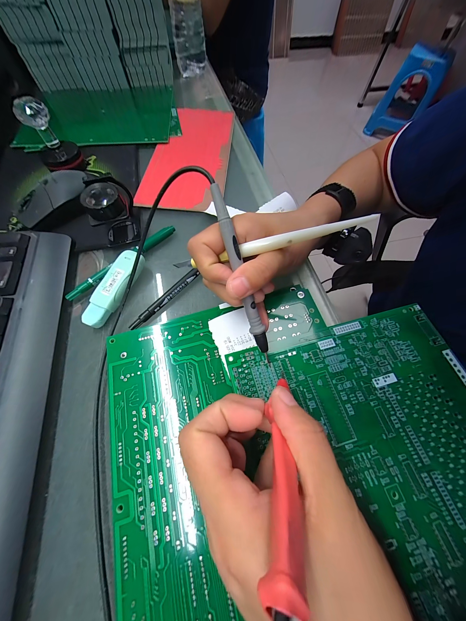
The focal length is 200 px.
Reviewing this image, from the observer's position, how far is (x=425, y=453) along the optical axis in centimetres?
15.1

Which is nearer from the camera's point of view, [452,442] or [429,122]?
[452,442]

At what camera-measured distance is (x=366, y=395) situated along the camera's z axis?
16.7cm

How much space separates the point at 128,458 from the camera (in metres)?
0.148

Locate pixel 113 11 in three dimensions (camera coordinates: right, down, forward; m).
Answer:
(-0.204, -0.512, 0.348)

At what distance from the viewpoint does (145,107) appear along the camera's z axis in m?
0.455

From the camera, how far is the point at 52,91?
421mm

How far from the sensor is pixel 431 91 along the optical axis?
1.390 meters

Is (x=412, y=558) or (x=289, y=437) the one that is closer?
(x=289, y=437)

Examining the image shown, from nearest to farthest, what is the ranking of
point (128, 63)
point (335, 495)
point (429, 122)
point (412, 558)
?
1. point (335, 495)
2. point (412, 558)
3. point (429, 122)
4. point (128, 63)

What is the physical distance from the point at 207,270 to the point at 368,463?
7.17 inches

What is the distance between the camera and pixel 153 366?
17.6cm

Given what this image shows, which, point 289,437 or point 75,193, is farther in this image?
point 75,193

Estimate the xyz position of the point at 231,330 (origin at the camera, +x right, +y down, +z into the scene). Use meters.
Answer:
(-0.001, 0.019, 0.189)

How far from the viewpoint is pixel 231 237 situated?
5.70 inches

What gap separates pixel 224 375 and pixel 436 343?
7.75 inches

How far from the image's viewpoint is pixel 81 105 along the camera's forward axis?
435mm

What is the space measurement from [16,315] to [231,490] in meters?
0.237

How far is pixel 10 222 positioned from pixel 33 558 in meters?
0.345

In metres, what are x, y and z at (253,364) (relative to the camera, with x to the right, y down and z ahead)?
(0.018, 0.047, 0.176)

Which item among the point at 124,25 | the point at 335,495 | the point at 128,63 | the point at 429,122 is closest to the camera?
the point at 335,495

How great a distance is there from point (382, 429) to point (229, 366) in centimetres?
12.7
